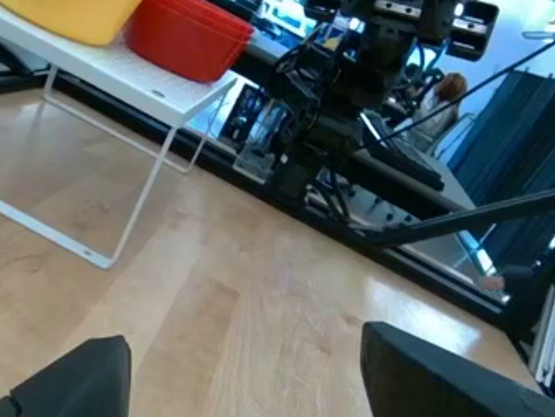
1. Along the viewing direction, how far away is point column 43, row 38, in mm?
about 344 millimetres
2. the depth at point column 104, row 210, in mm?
about 482 millimetres
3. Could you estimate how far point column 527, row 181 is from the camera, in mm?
about 4382 millimetres
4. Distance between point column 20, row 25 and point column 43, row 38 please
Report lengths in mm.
about 19 millimetres
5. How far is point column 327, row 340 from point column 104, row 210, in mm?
about 235 millimetres
